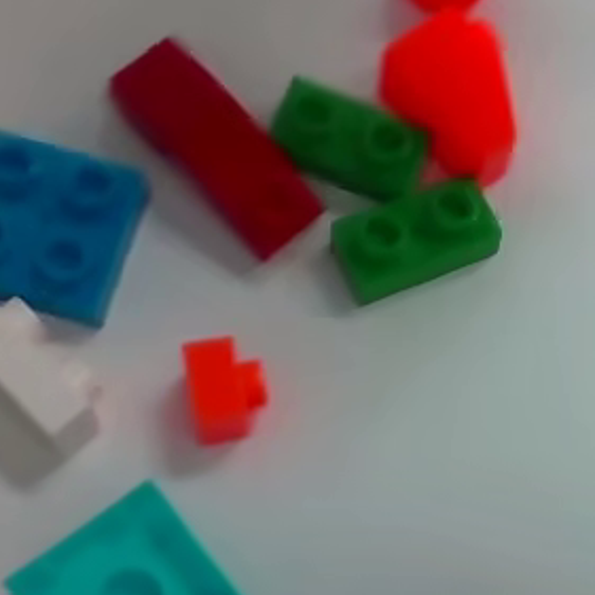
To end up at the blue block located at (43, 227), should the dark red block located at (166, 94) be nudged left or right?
left
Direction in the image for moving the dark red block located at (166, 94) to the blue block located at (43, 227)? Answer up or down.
down
